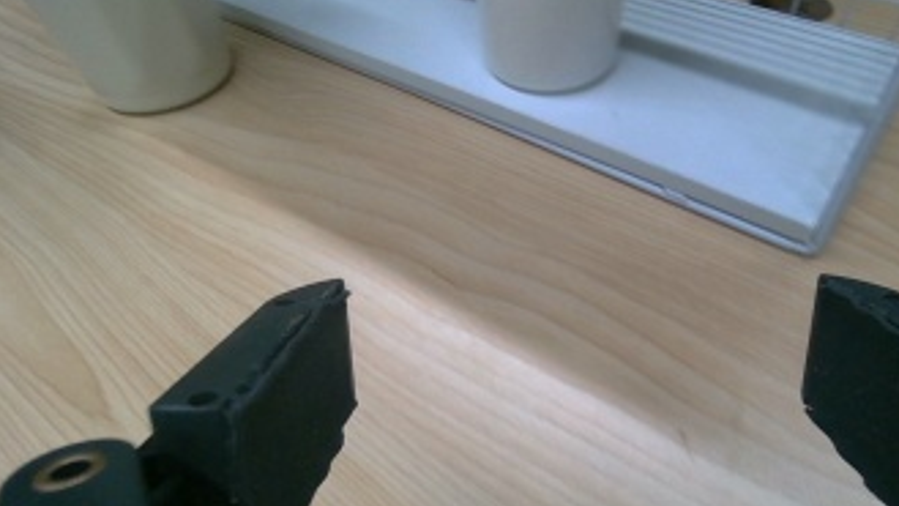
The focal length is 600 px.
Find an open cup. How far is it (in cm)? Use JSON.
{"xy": [553, 6], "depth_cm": 24.0}
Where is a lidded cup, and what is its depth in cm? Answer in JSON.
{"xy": [107, 20], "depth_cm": 26.2}
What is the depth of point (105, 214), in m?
0.25
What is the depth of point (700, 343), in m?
0.20
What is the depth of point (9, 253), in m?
0.24
